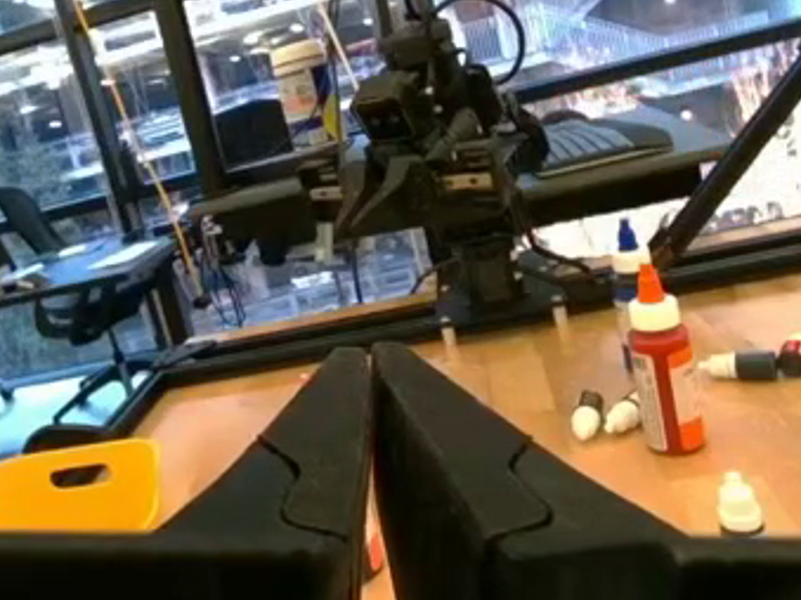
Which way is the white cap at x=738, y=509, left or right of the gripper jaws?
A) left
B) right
B) right
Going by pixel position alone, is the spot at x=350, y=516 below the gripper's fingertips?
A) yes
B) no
A) yes
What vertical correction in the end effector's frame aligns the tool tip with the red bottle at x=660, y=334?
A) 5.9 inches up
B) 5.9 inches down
B) 5.9 inches down
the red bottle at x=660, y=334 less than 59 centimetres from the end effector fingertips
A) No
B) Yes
B) Yes
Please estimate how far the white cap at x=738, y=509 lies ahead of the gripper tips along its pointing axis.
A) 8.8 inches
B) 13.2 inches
A) 8.8 inches
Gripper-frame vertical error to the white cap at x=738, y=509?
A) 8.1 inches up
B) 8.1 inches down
B) 8.1 inches down
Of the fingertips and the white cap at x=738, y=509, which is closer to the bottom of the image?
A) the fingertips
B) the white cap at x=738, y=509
B) the white cap at x=738, y=509
